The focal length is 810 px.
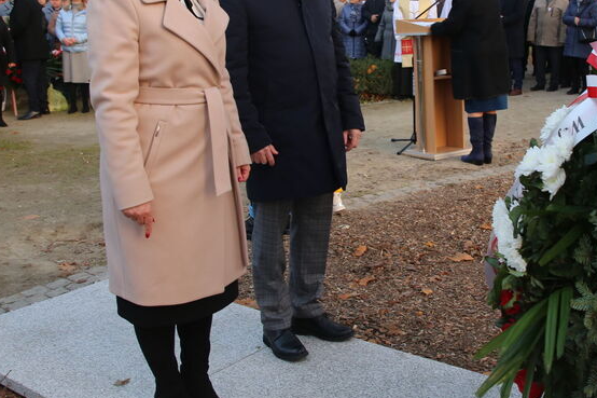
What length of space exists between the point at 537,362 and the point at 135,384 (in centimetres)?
209

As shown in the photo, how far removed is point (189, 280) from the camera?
3.05 metres

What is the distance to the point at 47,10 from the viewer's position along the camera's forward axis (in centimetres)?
1540

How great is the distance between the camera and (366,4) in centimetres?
1525

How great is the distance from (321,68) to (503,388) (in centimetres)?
187

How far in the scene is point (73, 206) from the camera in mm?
7652

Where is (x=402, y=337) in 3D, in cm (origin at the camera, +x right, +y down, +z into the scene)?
(55, 72, 429)

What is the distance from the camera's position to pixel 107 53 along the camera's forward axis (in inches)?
111

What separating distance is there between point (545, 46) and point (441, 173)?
7179 mm

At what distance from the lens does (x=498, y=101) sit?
26.9ft

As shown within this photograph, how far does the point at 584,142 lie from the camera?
7.54 ft

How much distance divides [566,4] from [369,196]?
8519 mm

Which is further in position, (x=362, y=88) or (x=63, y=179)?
(x=362, y=88)

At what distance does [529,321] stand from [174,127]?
1.42m

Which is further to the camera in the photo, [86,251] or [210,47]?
[86,251]

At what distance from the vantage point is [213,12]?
3.11 metres

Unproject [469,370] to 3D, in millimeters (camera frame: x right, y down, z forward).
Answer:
(784, 783, 3737)

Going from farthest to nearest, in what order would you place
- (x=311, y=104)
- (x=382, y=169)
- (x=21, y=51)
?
(x=21, y=51) → (x=382, y=169) → (x=311, y=104)

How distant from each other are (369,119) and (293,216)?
27.7 feet

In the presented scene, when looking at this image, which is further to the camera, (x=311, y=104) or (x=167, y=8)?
(x=311, y=104)

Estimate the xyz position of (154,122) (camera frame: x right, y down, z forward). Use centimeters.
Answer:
(-50, -27, 293)

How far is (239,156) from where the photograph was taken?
3.23m

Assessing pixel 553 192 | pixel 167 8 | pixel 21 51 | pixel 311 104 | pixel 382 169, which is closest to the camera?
pixel 553 192
